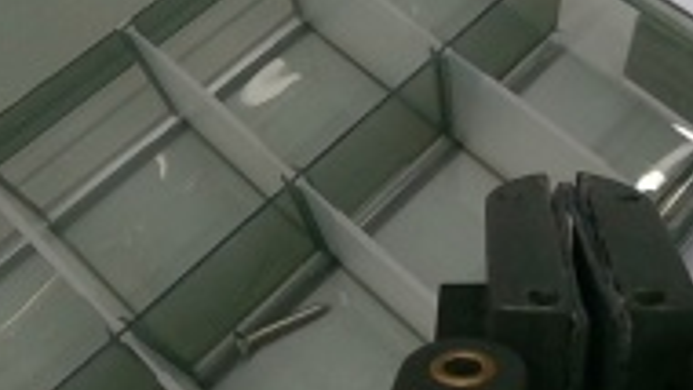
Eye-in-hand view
<question>Along the viewing direction, how far away is pixel column 348, row 337? I need it in cm.</question>
<answer>20.4 cm</answer>
<question>Along the viewing direction, how far away is pixel column 63, row 103? I need it in cm.</question>
<answer>21.0 cm</answer>
<question>Along the viewing direction, how far away is pixel column 125, row 344? I need it in cm.</question>
<answer>17.2 cm</answer>
<question>Along the viewing direction, how far away is pixel column 625, row 125? I need it in cm.</question>
<answer>21.9 cm</answer>
<question>Along the viewing direction, how far away is pixel column 315, row 143? I need it in cm.</question>
<answer>23.1 cm</answer>
